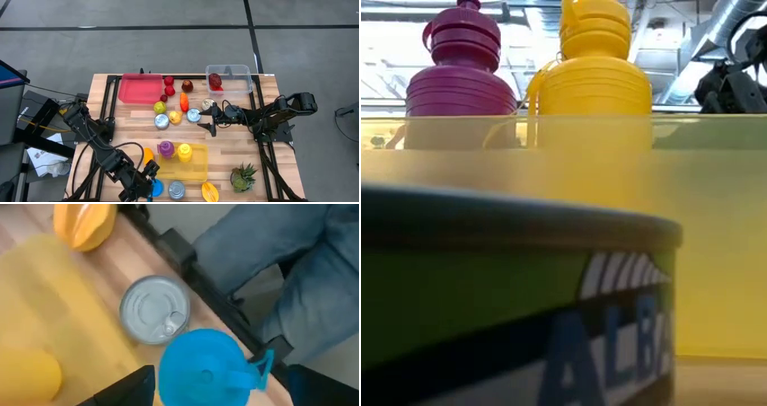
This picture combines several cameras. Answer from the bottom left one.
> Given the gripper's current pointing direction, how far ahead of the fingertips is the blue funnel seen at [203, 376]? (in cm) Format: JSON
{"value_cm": 1.2}
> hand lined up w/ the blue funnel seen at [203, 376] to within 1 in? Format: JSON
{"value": true}
